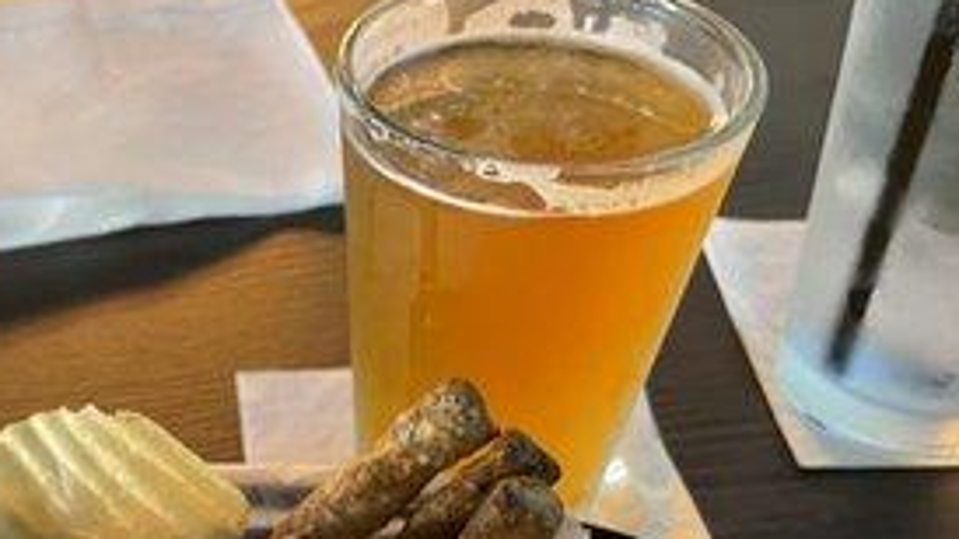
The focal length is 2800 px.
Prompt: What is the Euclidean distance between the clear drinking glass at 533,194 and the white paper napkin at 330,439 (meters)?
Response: 0.104 meters

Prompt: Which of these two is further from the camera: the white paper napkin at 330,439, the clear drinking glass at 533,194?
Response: The white paper napkin

